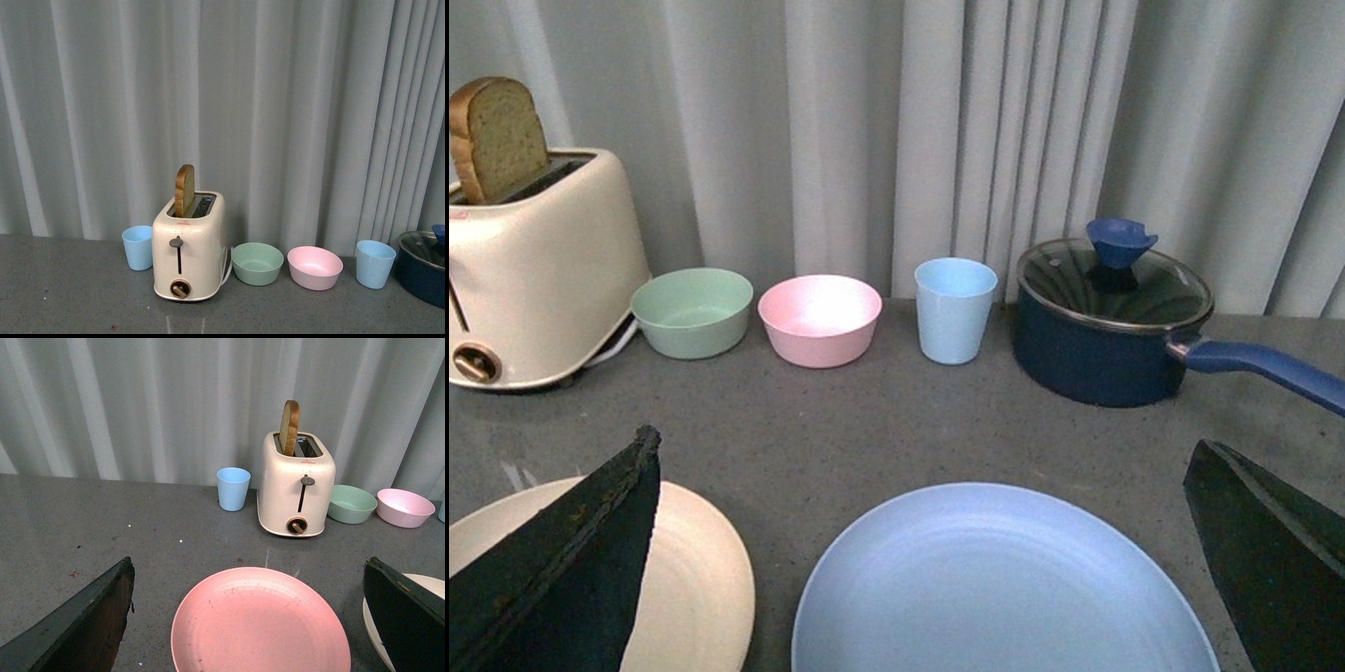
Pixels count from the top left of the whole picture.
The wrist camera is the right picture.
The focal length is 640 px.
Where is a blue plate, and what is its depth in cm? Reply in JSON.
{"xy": [1002, 598], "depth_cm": 38.4}
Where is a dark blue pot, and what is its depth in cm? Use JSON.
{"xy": [1115, 322], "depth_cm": 50.9}
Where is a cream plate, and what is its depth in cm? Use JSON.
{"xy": [697, 579], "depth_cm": 38.2}
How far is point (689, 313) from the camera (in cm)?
66.8
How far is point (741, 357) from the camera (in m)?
0.611
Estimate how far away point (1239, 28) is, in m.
0.551
